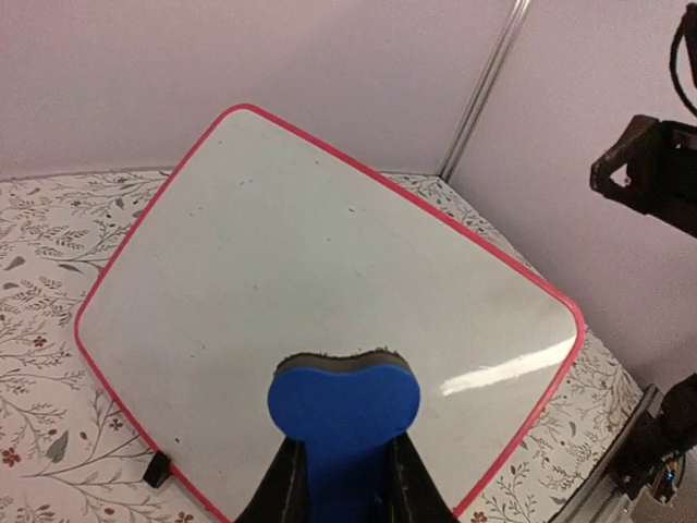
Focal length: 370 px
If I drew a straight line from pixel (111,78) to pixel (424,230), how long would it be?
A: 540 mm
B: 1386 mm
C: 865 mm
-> A
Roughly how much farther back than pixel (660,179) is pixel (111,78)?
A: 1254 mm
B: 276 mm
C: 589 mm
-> B
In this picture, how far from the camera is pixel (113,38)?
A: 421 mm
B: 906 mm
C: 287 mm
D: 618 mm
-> A
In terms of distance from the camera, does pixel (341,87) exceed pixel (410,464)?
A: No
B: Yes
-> B
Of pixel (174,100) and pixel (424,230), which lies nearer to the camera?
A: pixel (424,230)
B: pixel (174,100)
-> A
